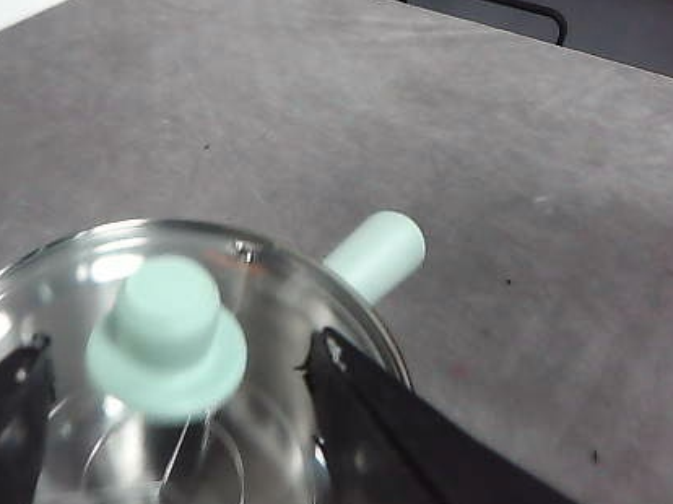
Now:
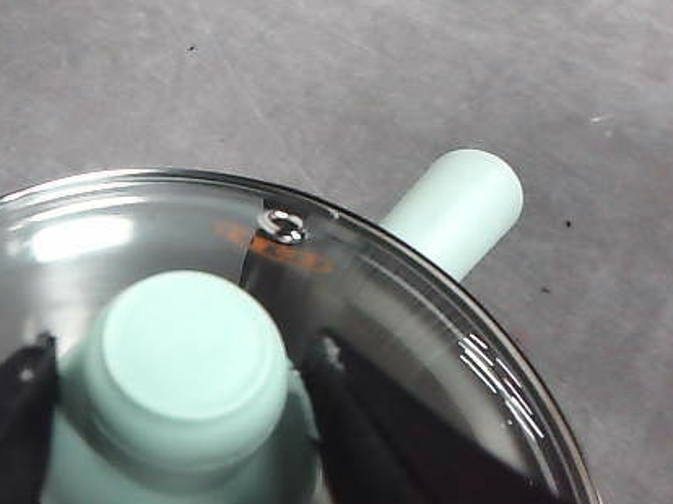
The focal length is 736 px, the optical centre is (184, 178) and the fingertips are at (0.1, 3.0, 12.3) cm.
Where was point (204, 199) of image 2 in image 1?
[192, 238]
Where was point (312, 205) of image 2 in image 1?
[261, 239]
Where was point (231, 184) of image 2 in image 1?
[211, 228]
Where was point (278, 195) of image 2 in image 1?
[241, 235]
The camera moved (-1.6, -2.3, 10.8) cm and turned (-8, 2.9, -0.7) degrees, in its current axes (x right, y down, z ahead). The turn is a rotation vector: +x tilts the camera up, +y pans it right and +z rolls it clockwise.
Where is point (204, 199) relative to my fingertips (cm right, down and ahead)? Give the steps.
In image 1: (192, 238)
Lens distortion: small
Without the rotation = (192, 238) rotated by (8, -2.9, 0.7) degrees = (155, 135)
Parallax in y = 135 − 199 = -64 px
Pixels from centre = 135 − 178 = -43 px
Depth = (focal length × move down − pixels from centre × move ahead) ÷ parallax = (736 × (-2.3) − (-43) × 10.8) ÷ (-64) = (-1692.8 − (-464.4)) ÷ (-64) = -1228.4 ÷ (-64) = 19.2 cm
Right of the camera = (x − centre x) × depth ÷ focal length = (204 − 184) × 19.2 ÷ 736 = 0.5 cm
Down from the camera = (y − centre y) × depth ÷ focal length = (199 − 178) × 19.2 ÷ 736 = 0.5 cm
From the fingertips = (right, down, depth) − fingertips = (0.5, 0.5, 19.2) − (0.1, 3.0, 12.3) = (0.4, -2.5, 6.9) cm
Between the fingers? no
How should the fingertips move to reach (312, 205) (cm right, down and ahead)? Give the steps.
In image 1: (261, 239)
Lens distortion: small
Without the rotation = (261, 239) rotated by (8, -2.9, 0.7) degrees = (223, 137)
Parallax in x = 223 − 312 = -89 px
Pixels from centre = 223 − 184 = 39 px
Depth = (focal length × move right − pixels from centre × move ahead) ÷ parallax = (736 × (-1.6) − 39 × 10.8) ÷ (-89) = (-1177.6 − 421.2) ÷ (-89) = -1598.8 ÷ (-89) = 18.0 cm
Right of the camera = (x − centre x) × depth ÷ focal length = (312 − 184) × 18.0 ÷ 736 = 3.1 cm
Down from the camera = (y − centre y) × depth ÷ focal length = (205 − 178) × 18.0 ÷ 736 = 0.7 cm
From the fingertips = (right, down, depth) − fingertips = (3.1, 0.7, 18.0) − (0.1, 3.0, 12.3) = (3.0, -2.3, 5.7) cm
Between the fingers? no
